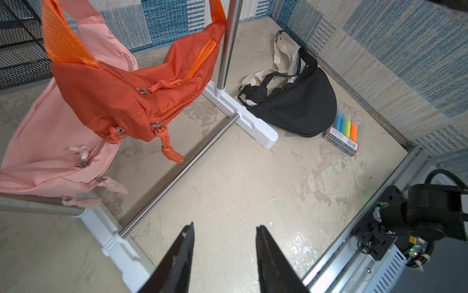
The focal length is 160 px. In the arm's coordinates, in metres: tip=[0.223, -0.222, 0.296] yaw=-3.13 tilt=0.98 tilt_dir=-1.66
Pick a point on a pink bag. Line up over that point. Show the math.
Pink bag: at (50, 142)
Spot straight below the gripper: (207, 238)
Offset right in the picture ~ -0.244 m
Offset up in the picture ~ 0.118 m
Picture right, in the arm's axes = (cos(yaw), sin(yaw)) = (cos(-3.13), sin(-3.13)) = (-1.000, -0.012)
Picture up, in the arm's axes = (-sin(yaw), cos(yaw)) = (0.012, -1.000)
Move = offset right * picture right + offset up * picture up = -0.244 * (-1.000, -0.012) + 0.118 * (0.012, -1.000) = (0.245, -0.115) m
Target = tip + move = (0.223, -0.222) + (0.245, -0.115) = (0.468, -0.337) m
Distance to move = sqrt(0.245**2 + (-0.115)**2) = 0.271 m
Already lined up (within 0.02 m)? 0.271 >= 0.02, so no
